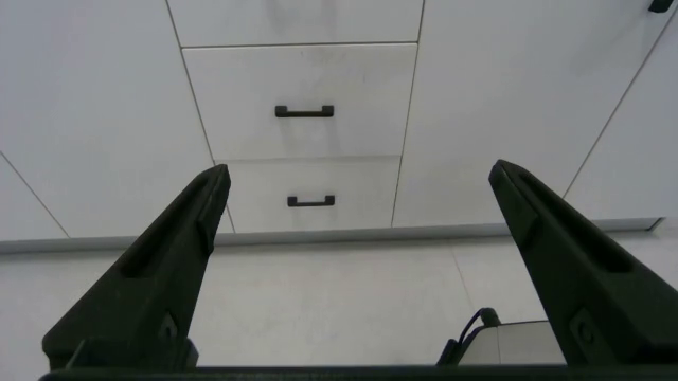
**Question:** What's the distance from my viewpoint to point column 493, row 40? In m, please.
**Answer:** approximately 0.557 metres

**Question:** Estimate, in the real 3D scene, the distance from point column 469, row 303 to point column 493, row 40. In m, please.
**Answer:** approximately 0.558 metres

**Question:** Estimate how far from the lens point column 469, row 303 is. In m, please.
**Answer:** approximately 0.799 metres

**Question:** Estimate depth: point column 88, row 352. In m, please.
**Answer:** approximately 0.064 metres

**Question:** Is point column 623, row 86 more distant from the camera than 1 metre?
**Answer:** no

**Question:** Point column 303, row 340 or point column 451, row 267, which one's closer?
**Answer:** point column 303, row 340

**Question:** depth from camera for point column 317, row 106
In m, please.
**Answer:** approximately 0.615 metres

